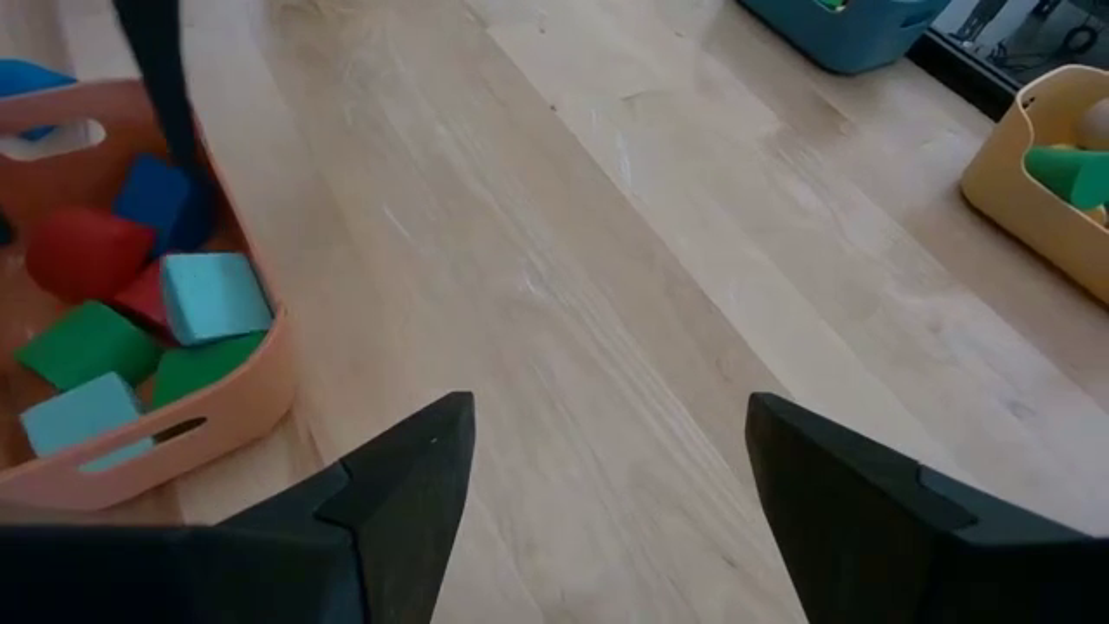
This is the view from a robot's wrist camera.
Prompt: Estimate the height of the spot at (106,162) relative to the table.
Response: About 1.2 inches

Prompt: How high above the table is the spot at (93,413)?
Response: About 0.9 inches

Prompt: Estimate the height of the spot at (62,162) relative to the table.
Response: About 1.4 inches

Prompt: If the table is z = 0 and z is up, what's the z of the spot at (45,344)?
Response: About 0.8 inches

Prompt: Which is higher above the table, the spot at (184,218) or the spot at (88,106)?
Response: The spot at (88,106)

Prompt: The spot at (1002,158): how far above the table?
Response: About 1.4 inches

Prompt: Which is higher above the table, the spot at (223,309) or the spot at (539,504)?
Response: The spot at (223,309)

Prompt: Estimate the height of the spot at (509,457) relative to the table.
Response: About 0.0 inches

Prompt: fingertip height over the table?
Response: About 4.5 inches

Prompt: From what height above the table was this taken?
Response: About 8.4 inches

